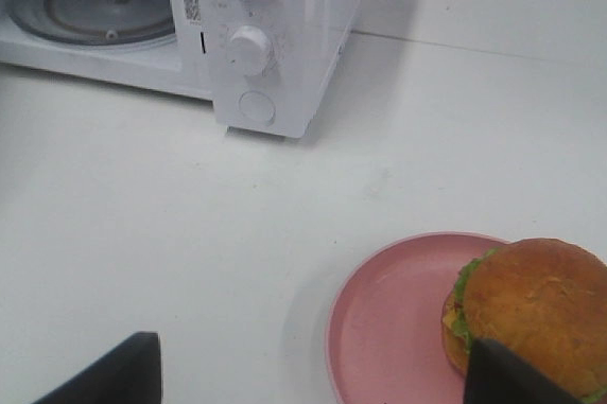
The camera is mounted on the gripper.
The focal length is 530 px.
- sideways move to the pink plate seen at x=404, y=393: Right 6.2 cm.
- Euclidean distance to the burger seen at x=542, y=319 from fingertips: 20.8 cm.
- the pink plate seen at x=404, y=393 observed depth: 36.4 cm.
